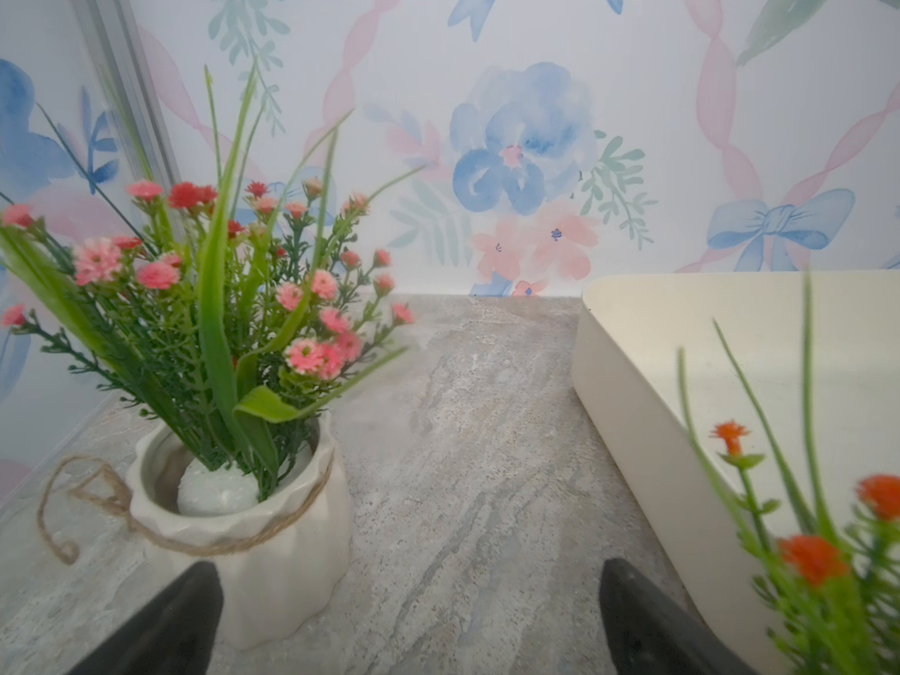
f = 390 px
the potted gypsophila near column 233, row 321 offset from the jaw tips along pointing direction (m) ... 0.061
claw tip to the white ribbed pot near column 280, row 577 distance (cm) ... 9.3
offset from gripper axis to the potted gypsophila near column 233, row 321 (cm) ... left by 6.0, up by 3.7
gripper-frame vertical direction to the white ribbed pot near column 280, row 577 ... down
